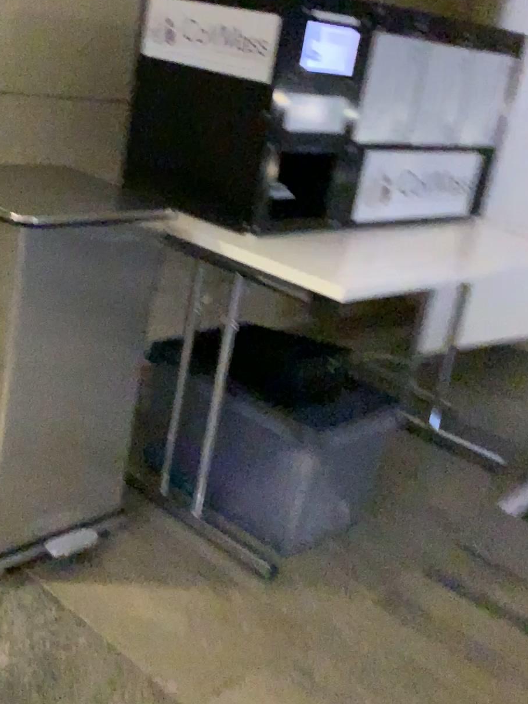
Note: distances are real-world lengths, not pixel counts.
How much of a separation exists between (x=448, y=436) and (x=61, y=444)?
160cm

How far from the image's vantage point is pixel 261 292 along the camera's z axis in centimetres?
348

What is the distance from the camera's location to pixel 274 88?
1.89m

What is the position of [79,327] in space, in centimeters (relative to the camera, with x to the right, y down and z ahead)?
(-36, -5, 176)

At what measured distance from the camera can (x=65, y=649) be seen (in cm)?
172

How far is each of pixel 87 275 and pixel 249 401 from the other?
63cm

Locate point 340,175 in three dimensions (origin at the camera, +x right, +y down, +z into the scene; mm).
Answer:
(170, -395, 2061)

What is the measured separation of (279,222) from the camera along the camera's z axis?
2057mm

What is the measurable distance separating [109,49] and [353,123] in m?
0.87

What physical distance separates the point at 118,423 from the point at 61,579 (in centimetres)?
35

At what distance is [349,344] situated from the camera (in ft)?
12.4

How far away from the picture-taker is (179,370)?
2.34 meters

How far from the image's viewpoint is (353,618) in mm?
2010

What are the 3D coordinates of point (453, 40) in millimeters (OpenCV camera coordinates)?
(454, -749, 2227)

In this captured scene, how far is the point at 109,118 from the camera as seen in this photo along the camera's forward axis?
261cm

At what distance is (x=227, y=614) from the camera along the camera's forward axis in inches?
76.0
